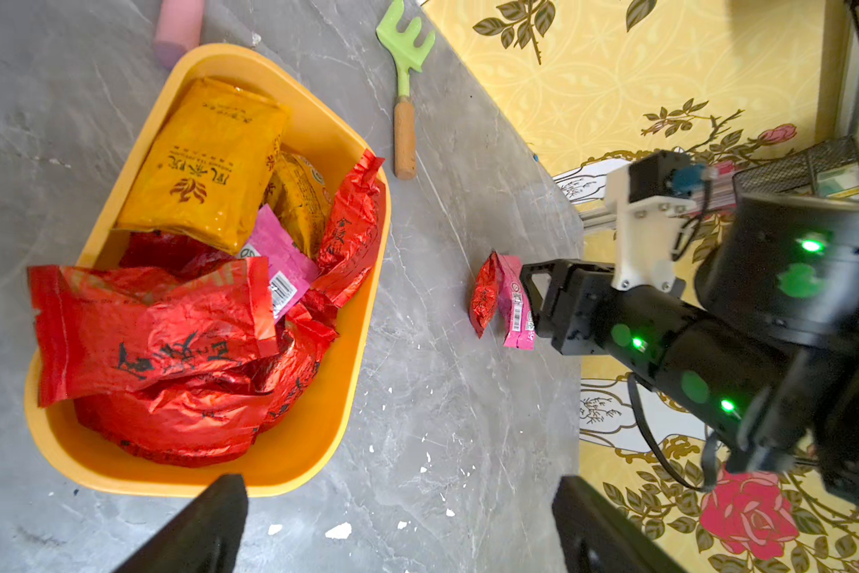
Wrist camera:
Measure the gap from the fingertips to the pink tea bag at pixel (521, 331).
approximately 17.0 inches
